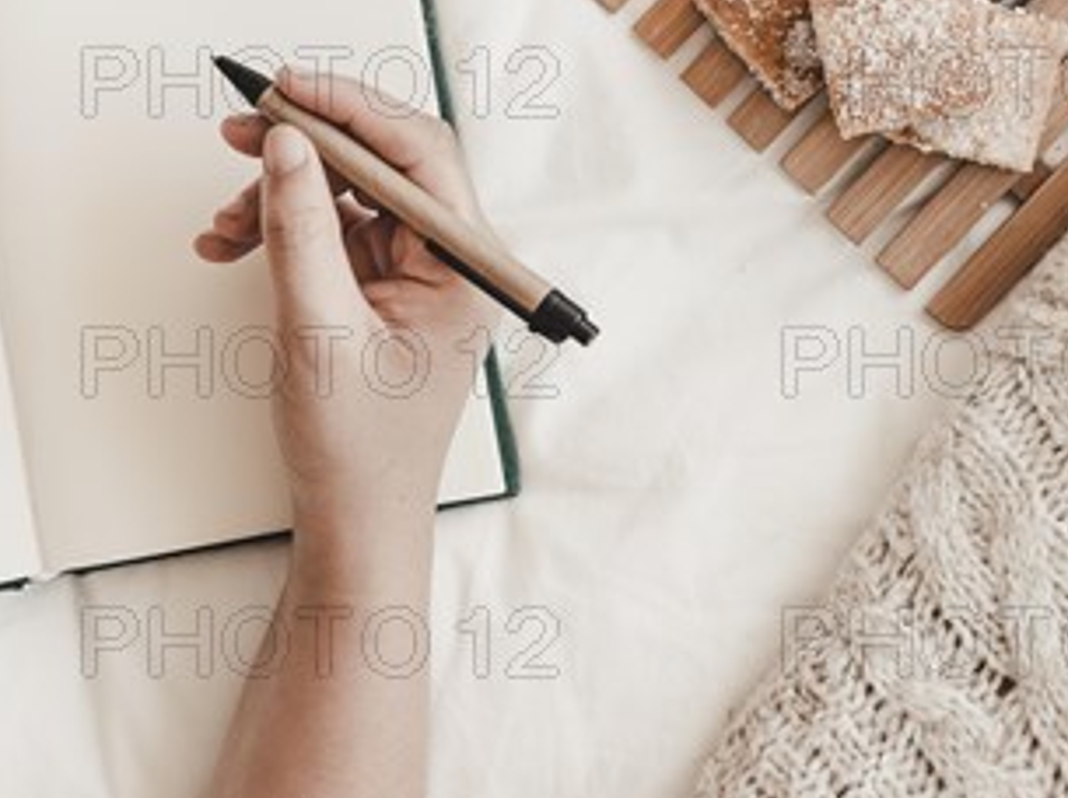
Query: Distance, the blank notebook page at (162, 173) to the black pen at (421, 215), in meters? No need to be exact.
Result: 0.11m
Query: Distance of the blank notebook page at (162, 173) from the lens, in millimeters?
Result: 921mm
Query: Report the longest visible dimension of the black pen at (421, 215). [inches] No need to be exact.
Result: 5in
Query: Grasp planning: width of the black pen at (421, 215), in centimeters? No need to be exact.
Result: 1cm
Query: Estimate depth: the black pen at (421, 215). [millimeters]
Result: 846mm
